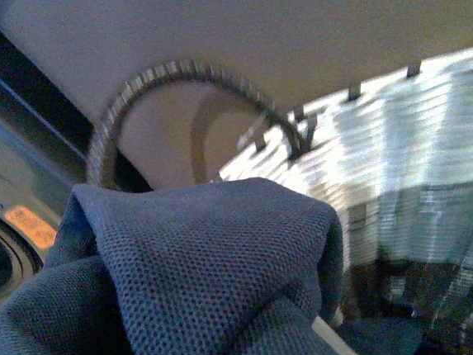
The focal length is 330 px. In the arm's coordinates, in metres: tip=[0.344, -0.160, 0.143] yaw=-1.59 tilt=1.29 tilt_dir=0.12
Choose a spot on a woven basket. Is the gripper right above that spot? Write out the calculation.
Woven basket: at (407, 164)
Where the gripper would land: (234, 275)
Offset right in the image: about 0.097 m
Offset up in the image: about 0.141 m
Image right, in the arm's axes = (cos(yaw), sin(yaw)) = (cos(-1.59), sin(-1.59)) = (-0.019, -1.000)
Image up, in the arm's axes = (-sin(yaw), cos(yaw)) = (1.000, -0.019)
Move = offset right * image right + offset up * image up = 0.097 * (-0.019, -1.000) + 0.141 * (1.000, -0.019) = (0.139, -0.100) m
New position = tip + move = (0.344, -0.160) + (0.139, -0.100) = (0.483, -0.260) m
Length of the move = sqrt(0.139^2 + (-0.100)^2) = 0.171 m
Lined up (within 0.02 m)? 0.171 >= 0.02, so no
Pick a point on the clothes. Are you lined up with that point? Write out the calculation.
Clothes: at (210, 281)
Where the gripper would land: (234, 275)
Offset right in the image: about 0.008 m (as if seen from straight overhead; perspective puts the point's pixel left of the landing spot)
Offset up in the image: about -0.022 m
Image right, in the arm's axes = (cos(yaw), sin(yaw)) = (cos(-1.59), sin(-1.59)) = (-0.019, -1.000)
Image up, in the arm's axes = (-sin(yaw), cos(yaw)) = (1.000, -0.019)
Move = offset right * image right + offset up * image up = 0.008 * (-0.019, -1.000) + (-0.022) * (1.000, -0.019) = (-0.022, -0.008) m
New position = tip + move = (0.344, -0.160) + (-0.022, -0.008) = (0.322, -0.168) m
Length of the move = sqrt((-0.022)^2 + (-0.008)^2) = 0.023 m
Lined up (within 0.02 m)? 0.023 >= 0.02, so no
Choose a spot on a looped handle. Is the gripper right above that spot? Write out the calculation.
Looped handle: at (184, 71)
Where the gripper would land: (234, 275)
Offset right in the image: about -0.016 m
Offset up in the image: about 0.117 m
Image right, in the arm's axes = (cos(yaw), sin(yaw)) = (cos(-1.59), sin(-1.59)) = (-0.019, -1.000)
Image up, in the arm's axes = (-sin(yaw), cos(yaw)) = (1.000, -0.019)
Move = offset right * image right + offset up * image up = -0.016 * (-0.019, -1.000) + 0.117 * (1.000, -0.019) = (0.117, 0.014) m
New position = tip + move = (0.344, -0.160) + (0.117, 0.014) = (0.461, -0.146) m
Length of the move = sqrt(0.117^2 + 0.014^2) = 0.118 m
Lined up (within 0.02 m)? 0.118 >= 0.02, so no
